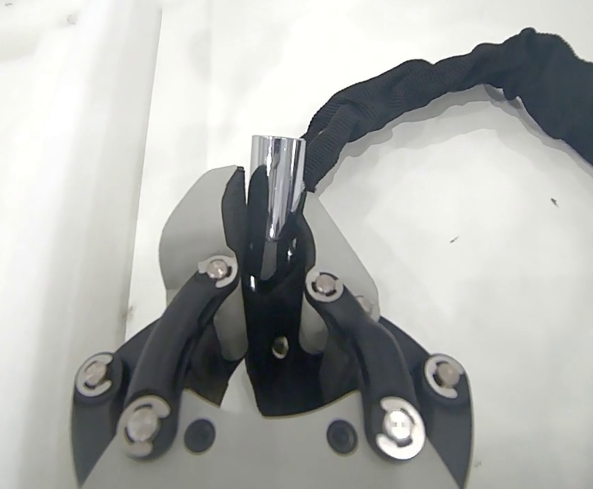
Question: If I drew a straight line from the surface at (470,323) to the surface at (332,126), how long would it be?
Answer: approximately 90 mm

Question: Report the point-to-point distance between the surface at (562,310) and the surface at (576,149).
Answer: approximately 73 mm

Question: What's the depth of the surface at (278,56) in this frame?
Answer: approximately 172 mm

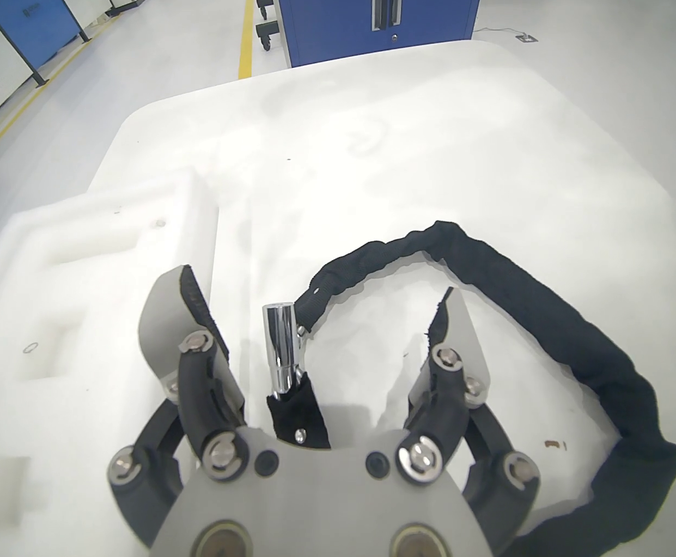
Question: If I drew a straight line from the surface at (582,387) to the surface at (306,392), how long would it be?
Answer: approximately 159 mm

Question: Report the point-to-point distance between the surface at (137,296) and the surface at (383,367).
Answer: approximately 169 mm

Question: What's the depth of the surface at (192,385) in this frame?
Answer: approximately 74 mm

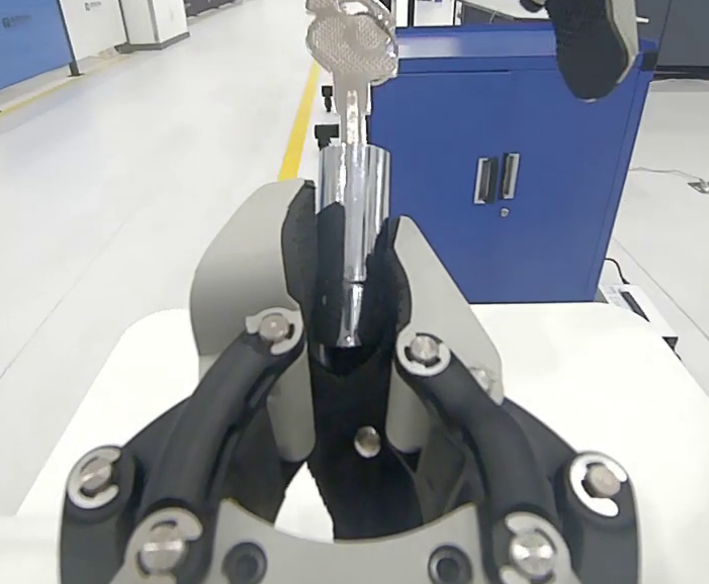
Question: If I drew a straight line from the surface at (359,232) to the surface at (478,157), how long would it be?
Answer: approximately 1005 mm

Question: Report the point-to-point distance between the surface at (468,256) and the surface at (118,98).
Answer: approximately 3786 mm

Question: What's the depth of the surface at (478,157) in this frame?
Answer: approximately 1040 mm

